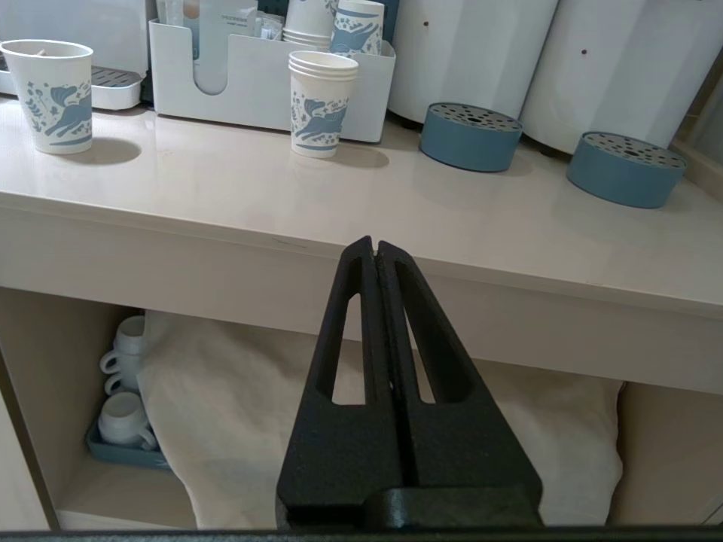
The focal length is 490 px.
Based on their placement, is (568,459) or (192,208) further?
(568,459)

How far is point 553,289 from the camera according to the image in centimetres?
41.6

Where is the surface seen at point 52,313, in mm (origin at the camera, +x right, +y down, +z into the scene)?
(-372, 51, 565)

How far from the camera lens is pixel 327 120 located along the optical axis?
0.526 m

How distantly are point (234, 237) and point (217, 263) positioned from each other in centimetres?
3.2

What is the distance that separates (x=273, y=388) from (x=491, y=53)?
1.724 ft

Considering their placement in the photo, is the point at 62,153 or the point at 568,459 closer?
the point at 62,153

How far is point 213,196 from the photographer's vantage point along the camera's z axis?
0.430 m

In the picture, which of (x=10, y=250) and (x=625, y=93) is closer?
(x=10, y=250)

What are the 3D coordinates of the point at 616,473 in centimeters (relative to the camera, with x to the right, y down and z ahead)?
(36.3, 29.1, 71.8)

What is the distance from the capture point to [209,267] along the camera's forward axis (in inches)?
16.24

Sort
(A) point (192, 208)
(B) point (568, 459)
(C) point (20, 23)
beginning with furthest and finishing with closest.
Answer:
(B) point (568, 459) → (C) point (20, 23) → (A) point (192, 208)

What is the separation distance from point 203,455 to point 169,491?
94mm

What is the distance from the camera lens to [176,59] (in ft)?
1.788

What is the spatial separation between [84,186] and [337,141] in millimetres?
266

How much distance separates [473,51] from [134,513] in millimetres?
770

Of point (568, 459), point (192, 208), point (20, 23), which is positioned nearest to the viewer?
point (192, 208)

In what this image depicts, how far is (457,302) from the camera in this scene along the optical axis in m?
0.427

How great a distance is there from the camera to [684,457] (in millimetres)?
636

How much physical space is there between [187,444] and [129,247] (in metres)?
0.370

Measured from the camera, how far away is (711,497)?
0.591 m

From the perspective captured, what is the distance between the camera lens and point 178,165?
1.552ft

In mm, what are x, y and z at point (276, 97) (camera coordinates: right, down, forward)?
(-101, -204, 572)
